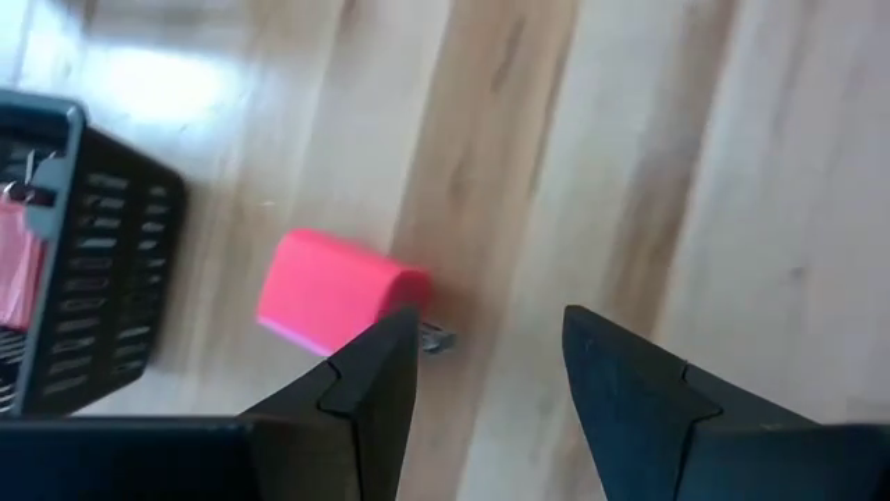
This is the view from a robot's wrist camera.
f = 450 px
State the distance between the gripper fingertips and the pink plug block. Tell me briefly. roughly 46 mm
